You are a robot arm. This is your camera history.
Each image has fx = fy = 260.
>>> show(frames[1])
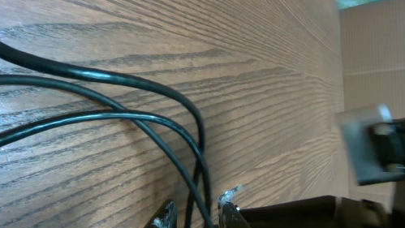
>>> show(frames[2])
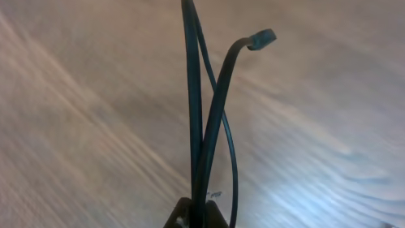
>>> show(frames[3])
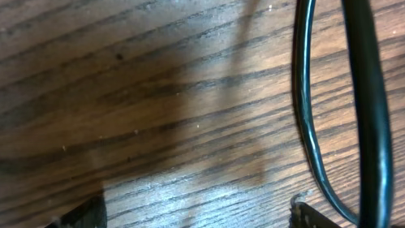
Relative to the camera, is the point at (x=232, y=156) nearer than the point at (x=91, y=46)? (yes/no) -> No.
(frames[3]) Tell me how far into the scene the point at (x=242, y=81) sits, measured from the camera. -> Roughly 95 millimeters.
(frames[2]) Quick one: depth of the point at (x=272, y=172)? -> Roughly 248 millimeters.
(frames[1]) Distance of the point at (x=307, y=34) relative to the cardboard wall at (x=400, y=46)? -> Roughly 469 millimeters.
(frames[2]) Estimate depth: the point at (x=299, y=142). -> Roughly 251 millimeters.
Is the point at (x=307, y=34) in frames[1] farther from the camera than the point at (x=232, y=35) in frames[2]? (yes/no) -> Yes.
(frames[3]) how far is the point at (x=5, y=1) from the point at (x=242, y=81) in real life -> Roughly 75 millimeters.
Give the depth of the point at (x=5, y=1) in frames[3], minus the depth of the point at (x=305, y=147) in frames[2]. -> -176 millimeters.
